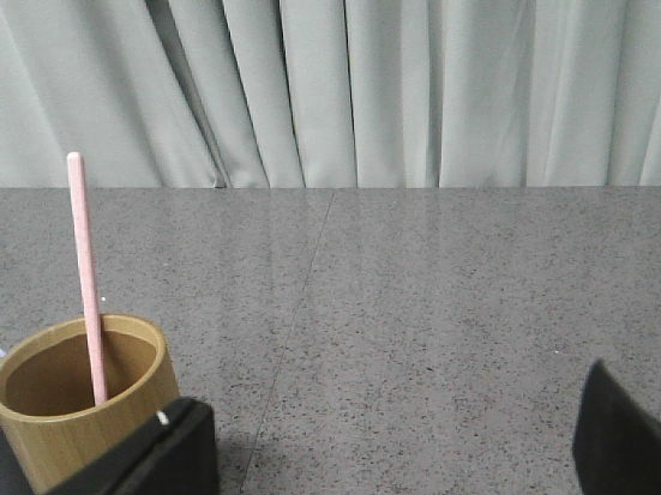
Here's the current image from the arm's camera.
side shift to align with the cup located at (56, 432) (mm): left 147
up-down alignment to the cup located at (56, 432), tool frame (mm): down 88
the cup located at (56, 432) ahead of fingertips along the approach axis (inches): 4.9
